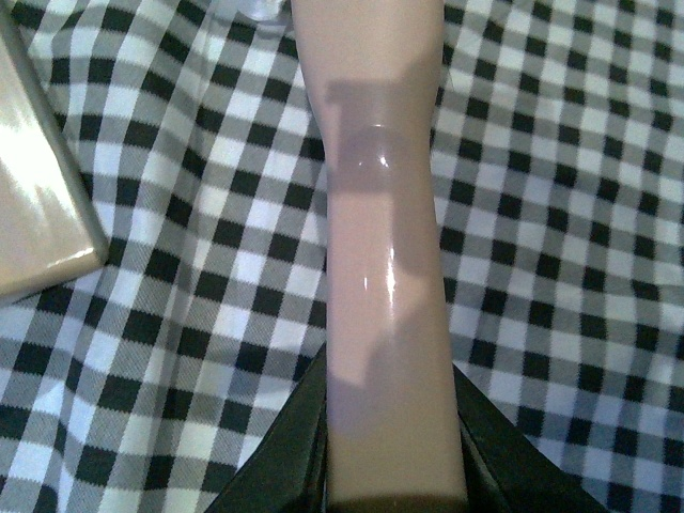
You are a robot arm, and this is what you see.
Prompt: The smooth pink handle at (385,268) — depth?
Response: Roughly 79 mm.

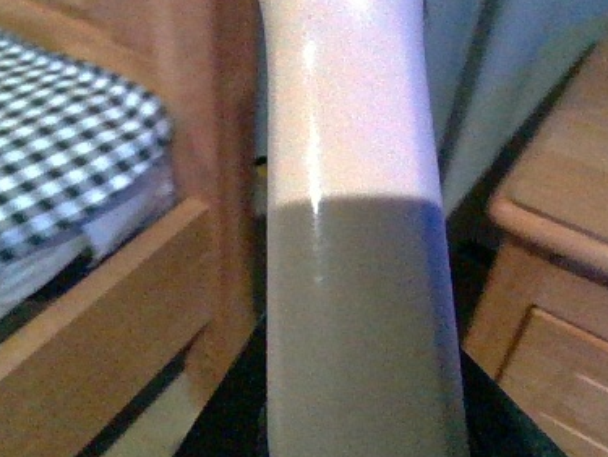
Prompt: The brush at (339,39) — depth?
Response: Roughly 88 mm.

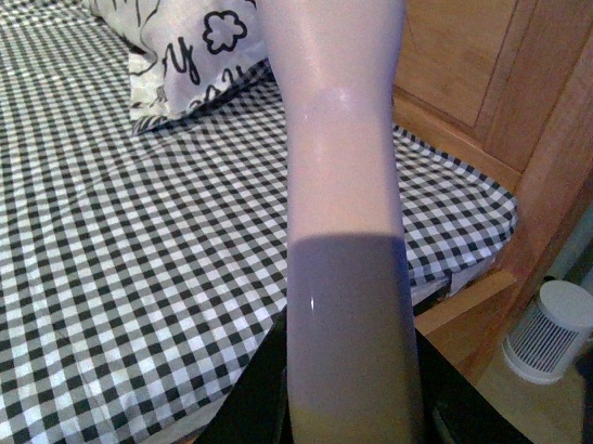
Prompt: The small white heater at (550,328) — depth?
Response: Roughly 912 mm.

